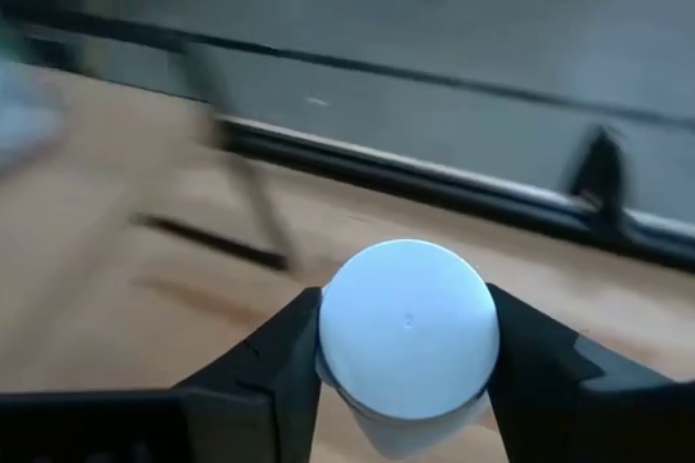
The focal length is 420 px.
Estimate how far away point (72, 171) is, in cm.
17.3
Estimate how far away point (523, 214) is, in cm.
30.8
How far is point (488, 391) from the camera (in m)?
0.09
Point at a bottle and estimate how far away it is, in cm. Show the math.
Location: (409, 337)
Edges: (339, 393), (484, 284)
Size in pixels = sqrt((484 - 339)**2 + (393 - 284)**2) = 181 px
Physical size ~ 3.9 cm
Depth = focal length * physical size / size in pixels = 420 * 3.9 / 181 = 9.0 cm
